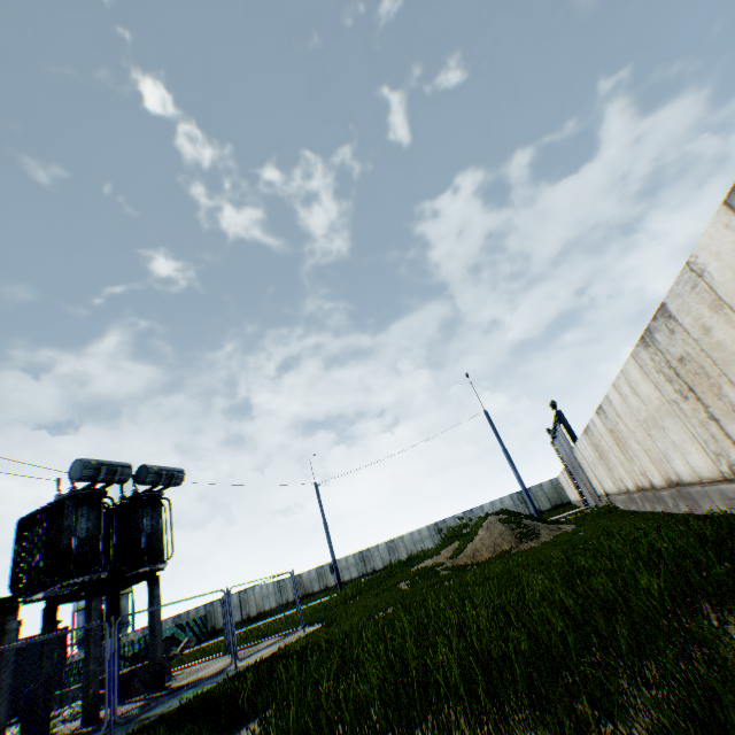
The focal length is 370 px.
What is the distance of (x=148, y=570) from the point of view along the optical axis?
1405 cm

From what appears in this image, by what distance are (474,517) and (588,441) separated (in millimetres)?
31596

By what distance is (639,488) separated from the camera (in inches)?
508

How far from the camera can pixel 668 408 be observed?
7828mm

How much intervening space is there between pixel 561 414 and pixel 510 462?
488cm

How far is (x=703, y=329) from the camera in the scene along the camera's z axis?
5.53 metres

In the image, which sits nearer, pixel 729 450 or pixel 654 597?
pixel 654 597

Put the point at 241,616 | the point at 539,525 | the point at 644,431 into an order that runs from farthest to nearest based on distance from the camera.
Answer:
the point at 241,616
the point at 539,525
the point at 644,431

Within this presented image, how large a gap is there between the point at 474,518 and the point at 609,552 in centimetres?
4187

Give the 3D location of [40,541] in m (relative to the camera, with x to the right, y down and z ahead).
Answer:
(-10.56, 5.63, 11.88)

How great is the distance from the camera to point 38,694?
1134 centimetres

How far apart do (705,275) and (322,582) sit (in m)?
55.2

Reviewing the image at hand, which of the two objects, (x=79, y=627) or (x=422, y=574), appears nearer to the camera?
(x=79, y=627)

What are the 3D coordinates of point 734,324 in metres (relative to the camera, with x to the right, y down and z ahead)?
(4.88, -0.57, 4.89)

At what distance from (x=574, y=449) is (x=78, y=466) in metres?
24.1

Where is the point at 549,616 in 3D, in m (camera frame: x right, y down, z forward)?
(2.25, 3.08, 4.55)

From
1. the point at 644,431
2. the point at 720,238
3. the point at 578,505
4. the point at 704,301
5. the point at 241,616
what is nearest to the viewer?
the point at 720,238

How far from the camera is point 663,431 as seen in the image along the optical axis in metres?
8.67

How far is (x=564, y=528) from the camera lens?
17.2 m

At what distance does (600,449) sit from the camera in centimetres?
1568

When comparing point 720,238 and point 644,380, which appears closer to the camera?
point 720,238

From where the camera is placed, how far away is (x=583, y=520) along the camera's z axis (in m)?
17.6

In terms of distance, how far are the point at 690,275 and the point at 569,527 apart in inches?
622
